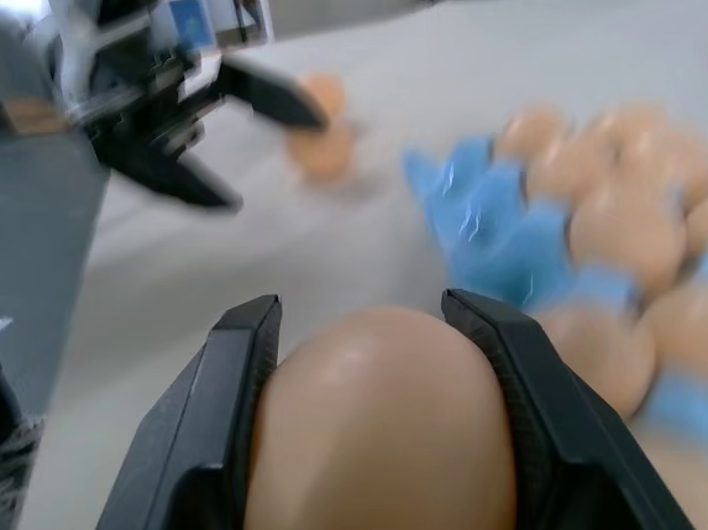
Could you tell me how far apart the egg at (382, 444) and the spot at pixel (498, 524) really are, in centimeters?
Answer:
1.8 cm
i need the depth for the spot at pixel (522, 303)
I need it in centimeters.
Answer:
20.5 cm
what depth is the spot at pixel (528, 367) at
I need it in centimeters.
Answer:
6.8 cm
